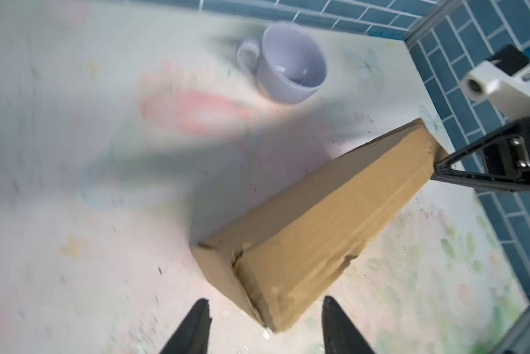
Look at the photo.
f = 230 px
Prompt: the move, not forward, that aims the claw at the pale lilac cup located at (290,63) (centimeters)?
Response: right 4.7 / up 6.4

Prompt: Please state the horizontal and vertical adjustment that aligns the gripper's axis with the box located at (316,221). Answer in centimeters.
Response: right 4.0 / down 2.3

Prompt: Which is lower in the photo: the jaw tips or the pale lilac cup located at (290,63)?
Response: The jaw tips

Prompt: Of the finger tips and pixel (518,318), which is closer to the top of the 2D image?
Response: The finger tips

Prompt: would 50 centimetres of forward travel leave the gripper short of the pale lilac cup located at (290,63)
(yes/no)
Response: No

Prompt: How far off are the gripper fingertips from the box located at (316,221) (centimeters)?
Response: 8.9

